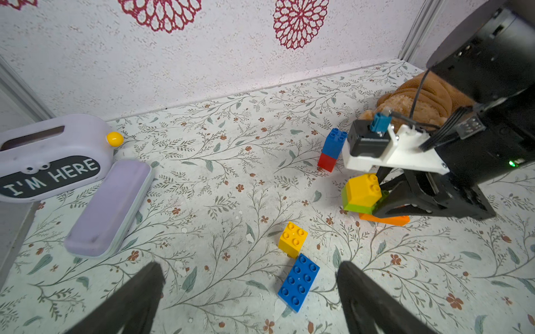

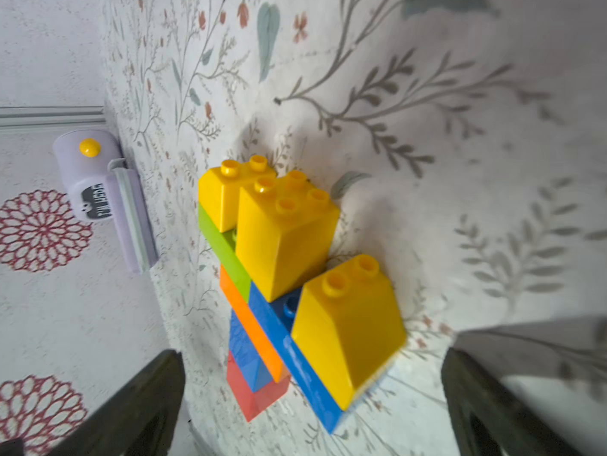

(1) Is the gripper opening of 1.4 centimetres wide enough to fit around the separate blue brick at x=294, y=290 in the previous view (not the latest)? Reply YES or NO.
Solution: NO.
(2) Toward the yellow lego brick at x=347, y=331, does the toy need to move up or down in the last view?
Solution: down
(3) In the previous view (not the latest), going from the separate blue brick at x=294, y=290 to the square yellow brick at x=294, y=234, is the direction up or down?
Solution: up
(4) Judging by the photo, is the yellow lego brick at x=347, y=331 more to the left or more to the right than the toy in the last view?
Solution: right
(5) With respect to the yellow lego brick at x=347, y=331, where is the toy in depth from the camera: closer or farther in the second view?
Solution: farther
